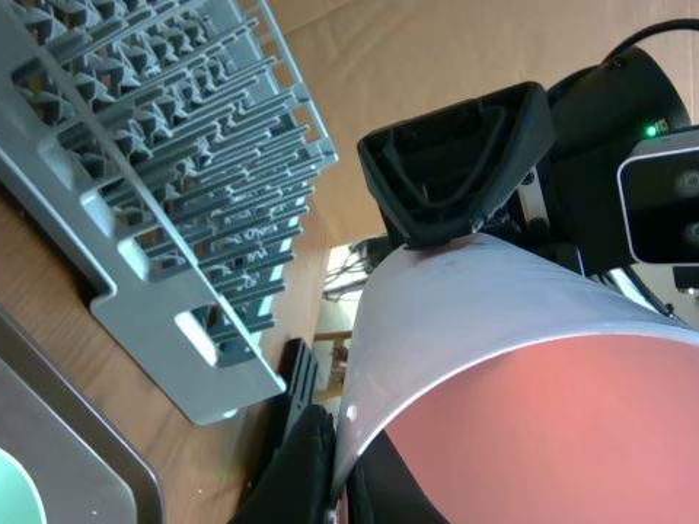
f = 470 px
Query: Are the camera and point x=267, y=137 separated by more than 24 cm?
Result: Yes
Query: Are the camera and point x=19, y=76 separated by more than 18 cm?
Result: Yes
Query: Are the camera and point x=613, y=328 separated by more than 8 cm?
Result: No
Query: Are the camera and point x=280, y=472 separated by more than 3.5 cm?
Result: Yes
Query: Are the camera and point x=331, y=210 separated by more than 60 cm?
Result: Yes
